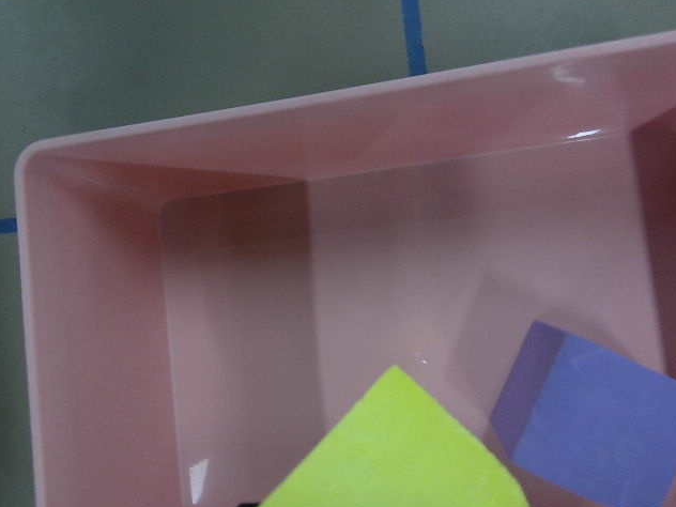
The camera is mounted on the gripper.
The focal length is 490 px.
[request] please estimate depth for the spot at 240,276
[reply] ~0.296 metres
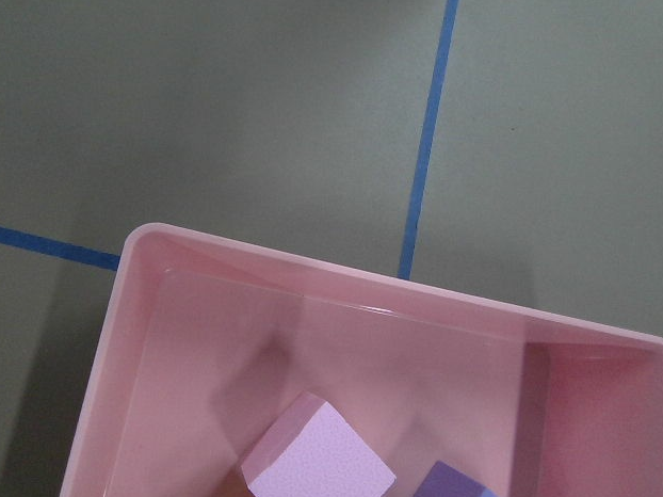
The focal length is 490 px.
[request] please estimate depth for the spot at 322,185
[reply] ~0.388 metres
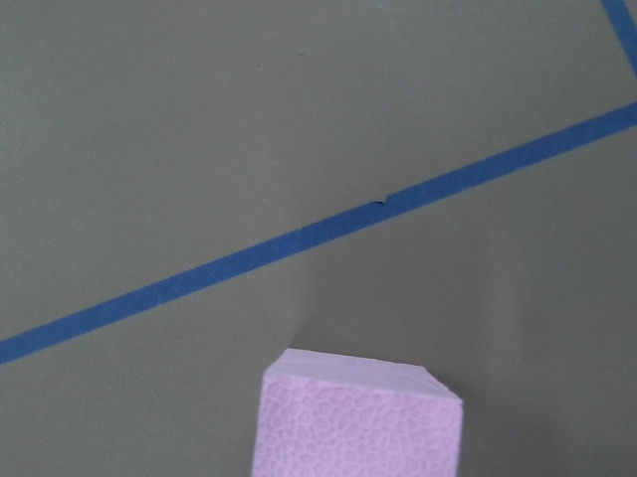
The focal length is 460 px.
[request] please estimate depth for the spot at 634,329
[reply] ~0.199 metres
